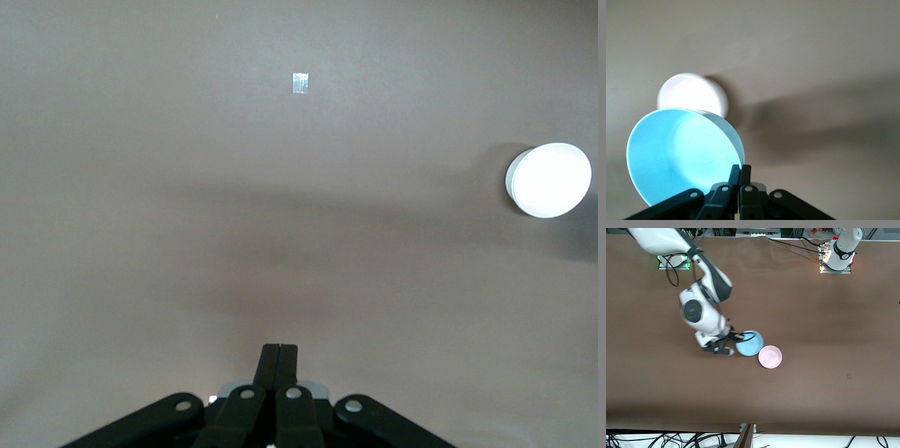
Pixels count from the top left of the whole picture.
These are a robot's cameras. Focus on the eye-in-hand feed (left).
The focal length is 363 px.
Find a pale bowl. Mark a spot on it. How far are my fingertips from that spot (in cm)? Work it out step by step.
Where the fingertips would meet: pixel (279, 364), depth: about 16.4 cm
Pale bowl: pixel (548, 181), depth: about 59.0 cm
Forward = object depth - fingertip depth = 59.0 - 16.4 = 42.6 cm
Right of the fingertips: about 41.7 cm
Down from the fingertips: about -13.9 cm
Straight-line distance = sqrt(forward^2 + right^2 + down^2) = sqrt(42.6^2 + 41.7^2 + (-13.9)^2) = 61.2 cm
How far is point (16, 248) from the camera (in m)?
0.676
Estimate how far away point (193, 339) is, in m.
0.719
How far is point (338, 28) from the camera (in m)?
0.553
